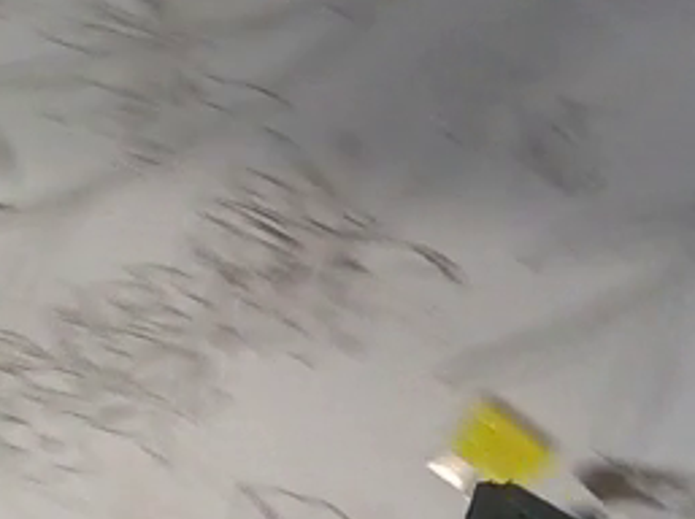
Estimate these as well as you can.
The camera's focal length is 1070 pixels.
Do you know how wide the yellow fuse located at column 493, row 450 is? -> about 19 millimetres
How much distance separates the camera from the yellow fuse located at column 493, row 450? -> about 226 millimetres
